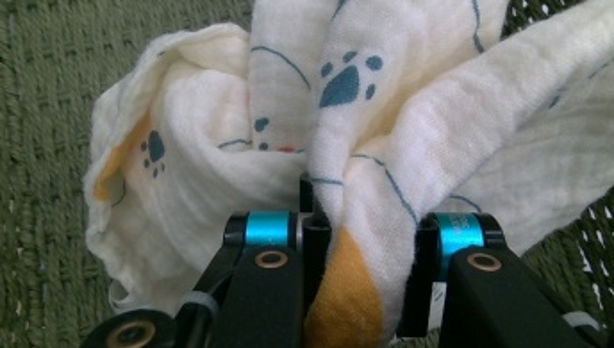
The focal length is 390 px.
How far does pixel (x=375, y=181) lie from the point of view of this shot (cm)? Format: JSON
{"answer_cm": 8.4}
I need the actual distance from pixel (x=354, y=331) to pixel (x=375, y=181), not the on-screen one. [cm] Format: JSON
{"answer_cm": 3.1}
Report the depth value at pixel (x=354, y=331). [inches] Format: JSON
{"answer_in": 3.1}
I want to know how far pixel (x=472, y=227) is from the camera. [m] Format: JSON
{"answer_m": 0.081}
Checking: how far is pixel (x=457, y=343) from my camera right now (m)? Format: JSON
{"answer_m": 0.069}
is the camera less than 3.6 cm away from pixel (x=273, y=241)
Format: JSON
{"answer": false}
